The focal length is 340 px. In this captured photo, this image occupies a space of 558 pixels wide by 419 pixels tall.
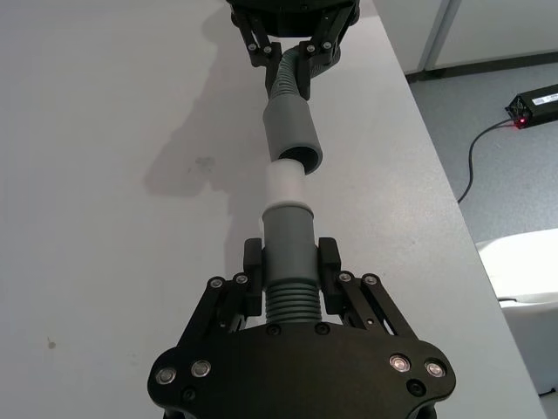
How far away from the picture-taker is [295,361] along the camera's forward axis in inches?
4.21

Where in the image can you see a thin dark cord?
[470,154]

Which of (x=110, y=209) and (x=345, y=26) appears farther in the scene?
(x=110, y=209)

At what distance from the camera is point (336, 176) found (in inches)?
11.55

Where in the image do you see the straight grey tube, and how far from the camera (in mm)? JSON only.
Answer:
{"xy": [291, 127], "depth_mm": 190}

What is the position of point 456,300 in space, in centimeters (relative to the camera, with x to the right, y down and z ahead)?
(12.7, 6.4, 24.2)

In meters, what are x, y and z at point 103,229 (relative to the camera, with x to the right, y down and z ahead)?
(-0.146, 0.015, 0.285)

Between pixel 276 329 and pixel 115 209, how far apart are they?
8.81 inches

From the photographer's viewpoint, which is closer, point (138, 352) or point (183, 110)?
point (138, 352)

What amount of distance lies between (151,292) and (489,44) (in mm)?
1564

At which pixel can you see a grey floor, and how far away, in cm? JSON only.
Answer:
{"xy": [488, 105], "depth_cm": 135.5}

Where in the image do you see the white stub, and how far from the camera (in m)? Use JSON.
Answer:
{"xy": [284, 185], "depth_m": 0.177}

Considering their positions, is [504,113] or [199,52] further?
[504,113]

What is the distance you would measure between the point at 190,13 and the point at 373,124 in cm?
26.0

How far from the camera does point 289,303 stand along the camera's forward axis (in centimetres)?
15.1

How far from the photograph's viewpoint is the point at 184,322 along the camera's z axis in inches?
9.76

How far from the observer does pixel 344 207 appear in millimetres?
280

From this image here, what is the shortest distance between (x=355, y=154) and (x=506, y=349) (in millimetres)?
182

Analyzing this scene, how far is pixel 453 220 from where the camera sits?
26.9 centimetres

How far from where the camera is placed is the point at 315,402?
0.10 m

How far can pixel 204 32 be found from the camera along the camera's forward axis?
38.6 cm

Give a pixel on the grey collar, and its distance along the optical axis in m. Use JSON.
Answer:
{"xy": [288, 236], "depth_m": 0.164}
